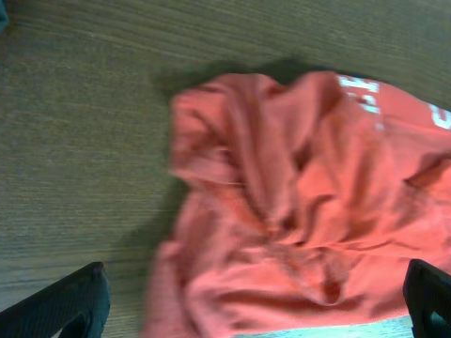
The lettered red cloth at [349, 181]: left or right of the hand?

Right.

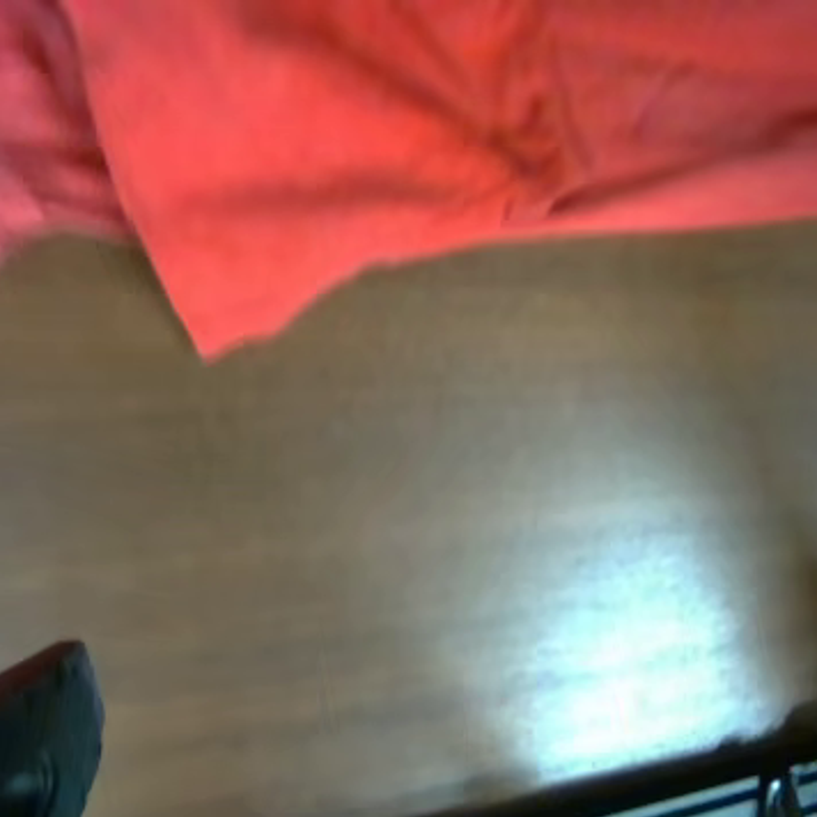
The orange cloth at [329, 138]: left or right of the hand?

Left.

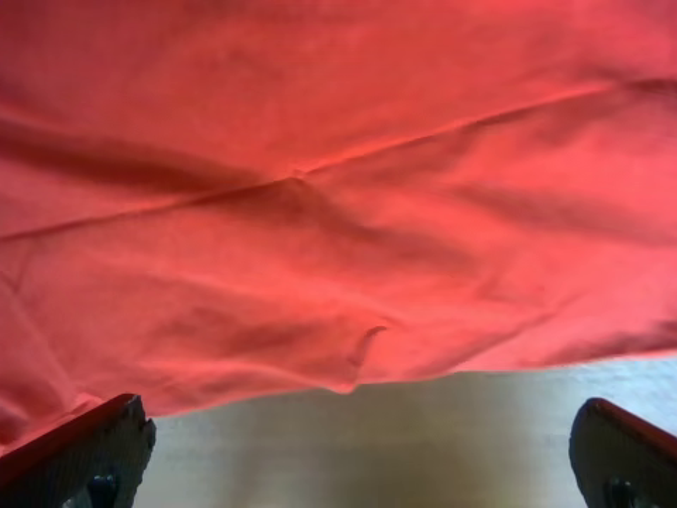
The wrinkled orange cloth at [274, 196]: left or right of the hand?

Left.

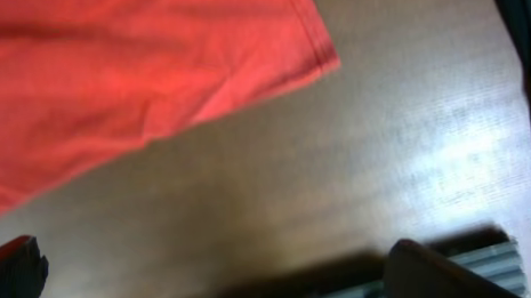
The wrinkled orange cloth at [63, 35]: left or right of the hand?

Left.

